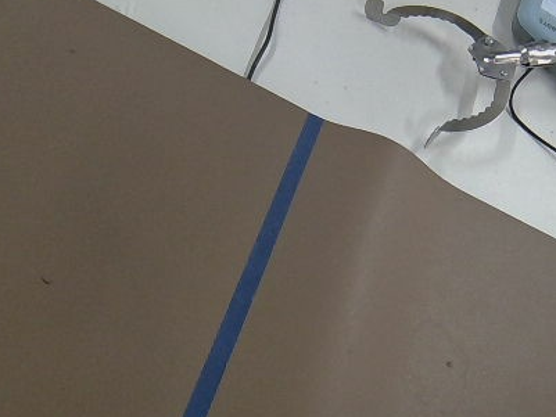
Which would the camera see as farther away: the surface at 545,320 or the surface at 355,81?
surface at 355,81
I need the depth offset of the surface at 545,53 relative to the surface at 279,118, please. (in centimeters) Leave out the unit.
20.3
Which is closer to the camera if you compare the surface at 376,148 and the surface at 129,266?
surface at 129,266
